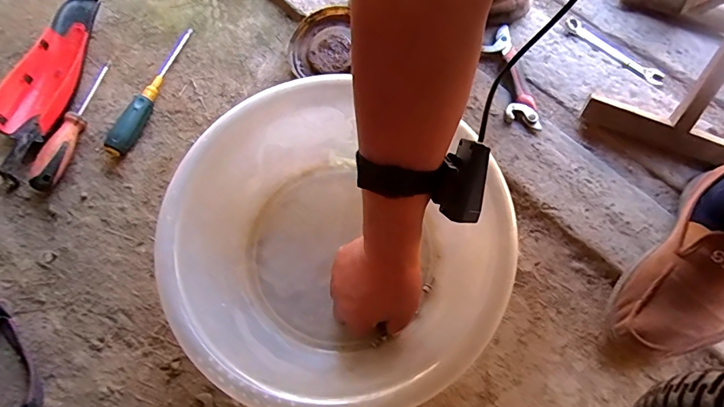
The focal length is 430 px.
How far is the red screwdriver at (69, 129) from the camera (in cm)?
57.2
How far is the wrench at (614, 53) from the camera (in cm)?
60.5
